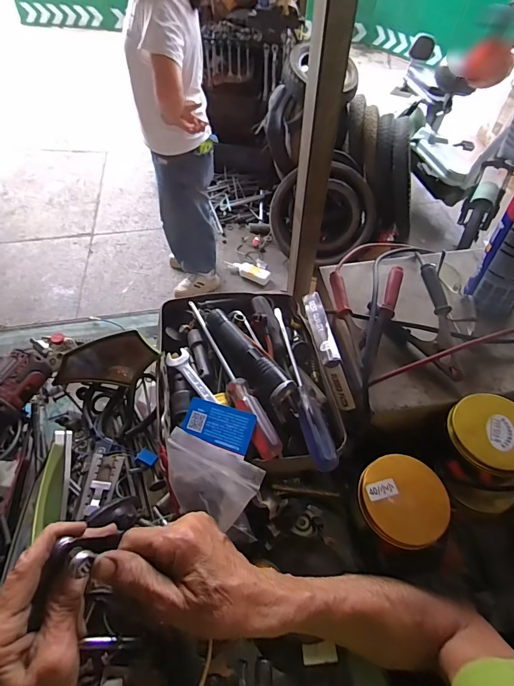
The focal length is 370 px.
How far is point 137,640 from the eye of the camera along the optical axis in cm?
33.4

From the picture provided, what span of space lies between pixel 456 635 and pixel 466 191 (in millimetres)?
2665

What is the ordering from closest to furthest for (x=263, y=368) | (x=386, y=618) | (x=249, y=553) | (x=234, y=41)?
(x=386, y=618) → (x=249, y=553) → (x=263, y=368) → (x=234, y=41)

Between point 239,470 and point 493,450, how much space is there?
0.823 feet

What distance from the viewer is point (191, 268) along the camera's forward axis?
1.907 metres

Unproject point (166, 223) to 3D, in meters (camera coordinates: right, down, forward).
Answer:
(-0.409, -0.539, 1.682)

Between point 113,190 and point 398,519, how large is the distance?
9.178 feet

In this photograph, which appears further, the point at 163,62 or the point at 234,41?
the point at 234,41

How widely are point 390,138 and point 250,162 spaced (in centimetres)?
93.1

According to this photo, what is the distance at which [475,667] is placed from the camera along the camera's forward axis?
275mm

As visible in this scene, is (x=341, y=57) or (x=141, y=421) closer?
(x=341, y=57)

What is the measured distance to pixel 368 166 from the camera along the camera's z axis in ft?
7.299

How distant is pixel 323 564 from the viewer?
37.8cm

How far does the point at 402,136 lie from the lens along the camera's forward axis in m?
2.095

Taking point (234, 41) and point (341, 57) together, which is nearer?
point (341, 57)

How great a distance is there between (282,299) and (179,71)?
3.056ft

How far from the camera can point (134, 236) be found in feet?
7.707

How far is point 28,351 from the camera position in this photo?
446 millimetres

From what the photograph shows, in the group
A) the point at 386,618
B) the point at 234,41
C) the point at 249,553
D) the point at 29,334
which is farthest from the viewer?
the point at 234,41

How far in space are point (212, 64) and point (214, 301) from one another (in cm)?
235.7

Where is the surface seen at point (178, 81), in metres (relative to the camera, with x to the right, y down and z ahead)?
(-0.229, -0.761, 1.087)

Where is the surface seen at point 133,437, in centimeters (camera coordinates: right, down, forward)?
(-14.8, 11.4, 44.8)

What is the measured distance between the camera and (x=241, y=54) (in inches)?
84.84
